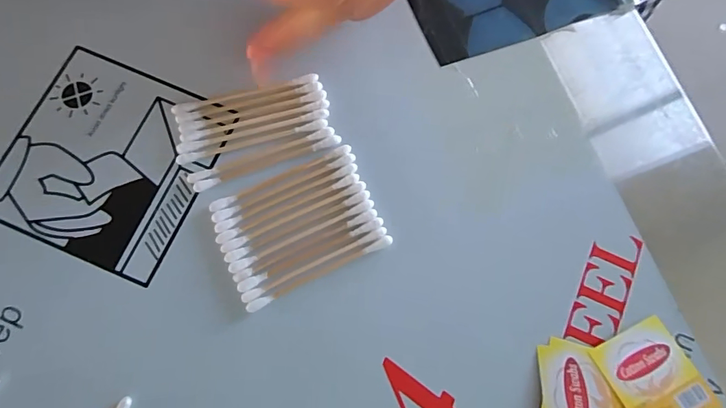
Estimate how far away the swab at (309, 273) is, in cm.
19.7
